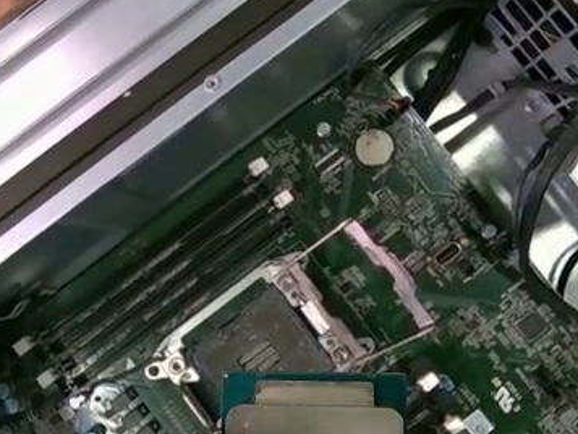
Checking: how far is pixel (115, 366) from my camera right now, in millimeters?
Roughly 330 millimeters
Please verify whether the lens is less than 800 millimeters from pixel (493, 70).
Yes
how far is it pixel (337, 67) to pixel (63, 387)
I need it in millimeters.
Roughly 210 millimeters
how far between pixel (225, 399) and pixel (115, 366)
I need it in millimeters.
Roughly 193 millimeters
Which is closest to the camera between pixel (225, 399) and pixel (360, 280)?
Pixel (225, 399)
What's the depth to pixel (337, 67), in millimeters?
Roughly 320 millimeters
